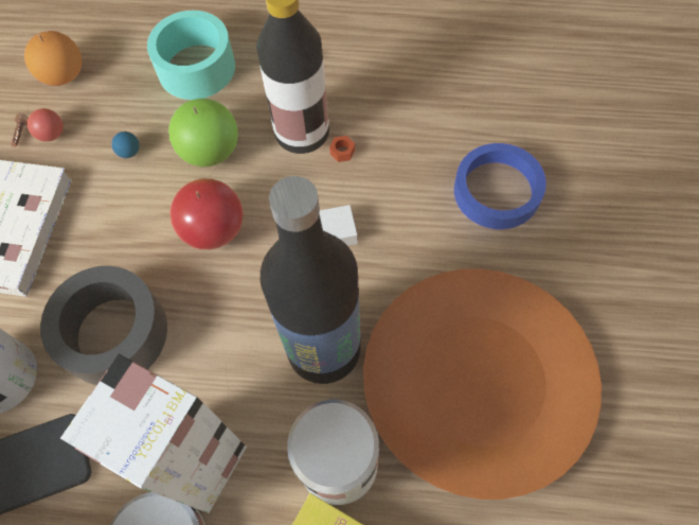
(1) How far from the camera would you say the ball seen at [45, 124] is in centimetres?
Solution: 76.7
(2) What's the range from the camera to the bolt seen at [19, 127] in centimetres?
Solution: 79.5
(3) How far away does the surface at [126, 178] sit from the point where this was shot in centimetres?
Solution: 77.3
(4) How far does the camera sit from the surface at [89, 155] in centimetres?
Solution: 78.9
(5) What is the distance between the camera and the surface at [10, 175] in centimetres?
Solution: 75.2
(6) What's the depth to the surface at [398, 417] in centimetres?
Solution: 63.7
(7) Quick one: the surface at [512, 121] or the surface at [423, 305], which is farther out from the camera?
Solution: surface at [512, 121]
